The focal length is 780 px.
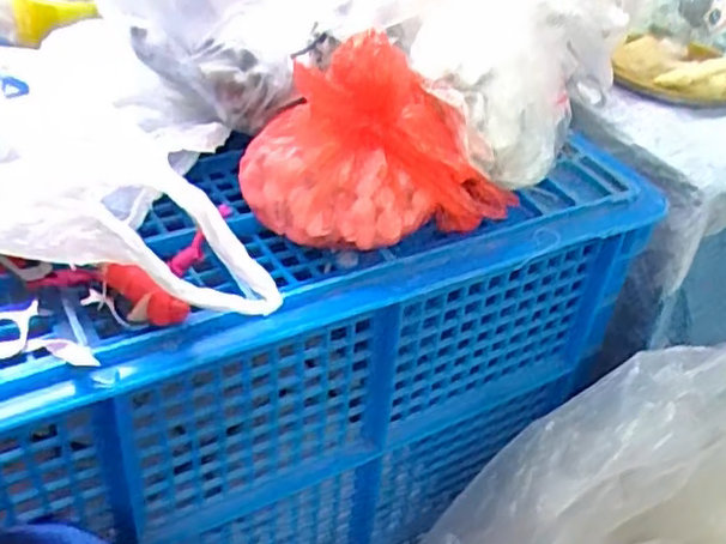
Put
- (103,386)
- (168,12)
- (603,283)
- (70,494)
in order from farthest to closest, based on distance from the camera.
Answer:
(603,283) → (168,12) → (70,494) → (103,386)

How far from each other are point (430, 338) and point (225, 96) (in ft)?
0.74

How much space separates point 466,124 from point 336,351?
17.0 cm

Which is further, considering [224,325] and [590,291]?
[590,291]

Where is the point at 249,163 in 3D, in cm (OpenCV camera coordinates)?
(-6.8, -6.5, 46.7)

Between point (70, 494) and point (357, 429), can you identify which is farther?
point (357, 429)

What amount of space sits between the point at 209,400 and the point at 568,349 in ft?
1.01

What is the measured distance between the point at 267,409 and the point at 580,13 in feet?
1.09

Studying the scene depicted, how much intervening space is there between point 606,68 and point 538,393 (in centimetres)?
26.5

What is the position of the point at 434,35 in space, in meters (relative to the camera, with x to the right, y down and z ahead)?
(0.049, -0.162, 0.533)

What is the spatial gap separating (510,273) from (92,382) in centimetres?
27.9

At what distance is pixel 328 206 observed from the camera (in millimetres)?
468

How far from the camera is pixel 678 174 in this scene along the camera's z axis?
1.976ft

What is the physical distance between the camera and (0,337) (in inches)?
16.42

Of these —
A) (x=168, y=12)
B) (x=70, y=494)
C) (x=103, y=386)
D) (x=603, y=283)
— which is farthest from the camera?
(x=603, y=283)

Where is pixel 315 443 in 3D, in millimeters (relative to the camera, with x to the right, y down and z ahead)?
(-32, 117, 530)

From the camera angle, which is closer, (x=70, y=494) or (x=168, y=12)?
(x=70, y=494)

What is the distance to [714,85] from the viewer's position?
676 mm

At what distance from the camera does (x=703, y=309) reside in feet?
2.12

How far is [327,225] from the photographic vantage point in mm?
461

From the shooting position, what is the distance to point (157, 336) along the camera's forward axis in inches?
16.51

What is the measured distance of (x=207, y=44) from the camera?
1.759ft

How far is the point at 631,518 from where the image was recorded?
56.0 centimetres
